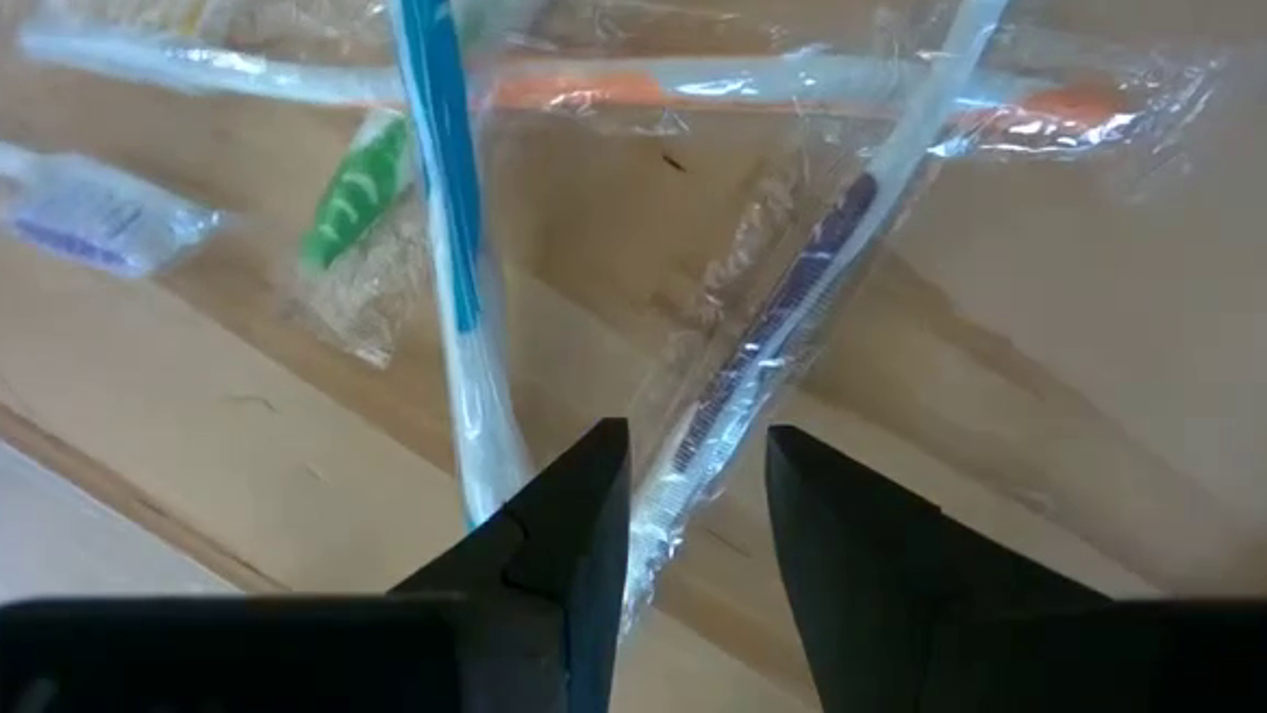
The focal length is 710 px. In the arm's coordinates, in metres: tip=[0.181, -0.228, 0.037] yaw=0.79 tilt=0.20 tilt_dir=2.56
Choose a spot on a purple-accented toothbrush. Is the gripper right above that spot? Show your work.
Purple-accented toothbrush: at (770, 333)
Going straight down, the gripper lands at: (692, 402)
Gap right in the image ≈ 0.015 m
Gap up in the image ≈ 0.015 m
Image right, in the arm's axes = (cos(yaw), sin(yaw)) = (cos(0.79), sin(0.79)) = (0.704, 0.710)
Image up, in the arm's axes = (-sin(yaw), cos(yaw)) = (-0.710, 0.704)
Move = gap right * image right + gap up * image up = 0.015 * (0.704, 0.710) + 0.015 * (-0.710, 0.704) = (0.000, 0.021) m
Target = tip + move = (0.181, -0.228) + (0.000, 0.021) = (0.181, -0.207) m
Distance to move = sqrt(0.000^2 + 0.021^2) = 0.021 m
Lined up (within 0.02 m)? 0.021 >= 0.02, so no
